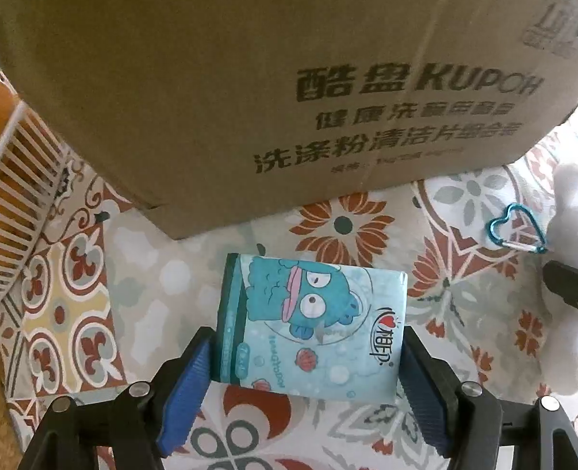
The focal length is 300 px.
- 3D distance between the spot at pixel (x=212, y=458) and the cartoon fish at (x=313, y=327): 96 millimetres.
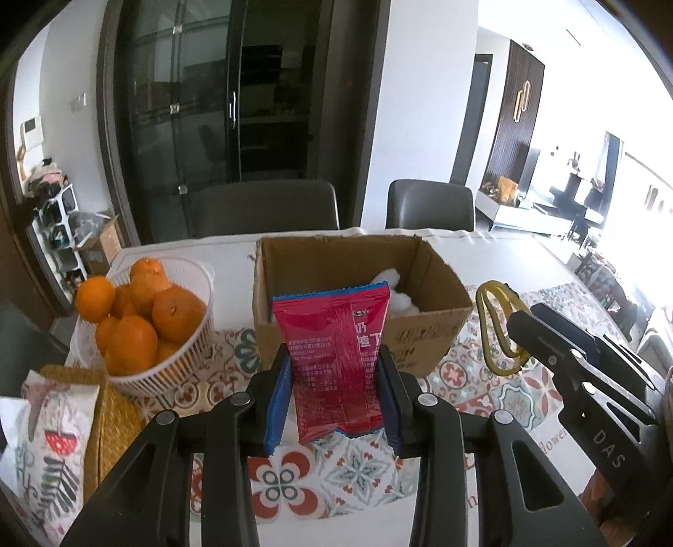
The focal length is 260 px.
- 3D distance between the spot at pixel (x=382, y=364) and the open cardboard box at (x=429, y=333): 179 millimetres.
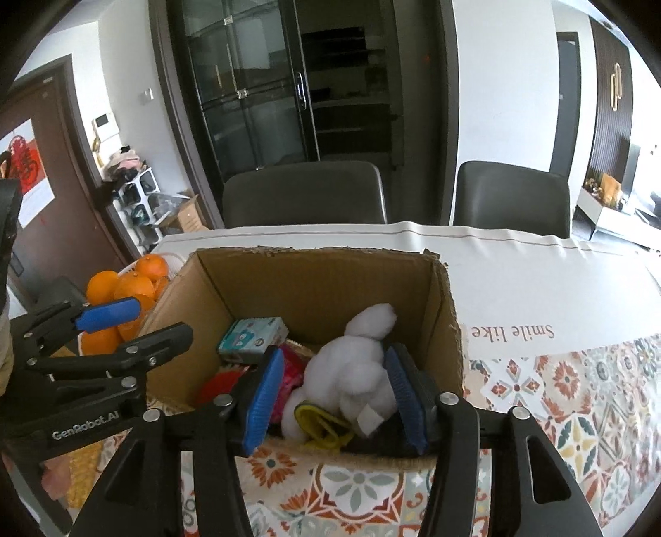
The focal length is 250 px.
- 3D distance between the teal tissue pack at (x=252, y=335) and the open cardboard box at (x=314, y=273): 104 millimetres.
